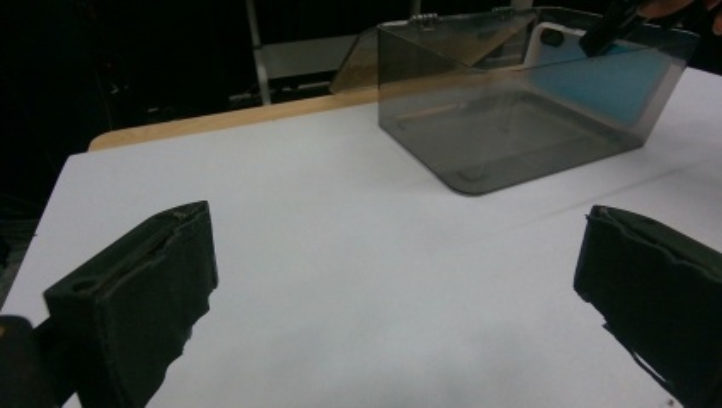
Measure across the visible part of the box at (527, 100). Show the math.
Actual size ≈ 26.0 cm
Endpoints: (378, 108), (670, 94)
Apparent size = √((670 - 378)² + (108 - 94)²) = 292 px
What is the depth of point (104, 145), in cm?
42.0
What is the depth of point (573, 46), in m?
0.399
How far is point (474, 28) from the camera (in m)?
0.399
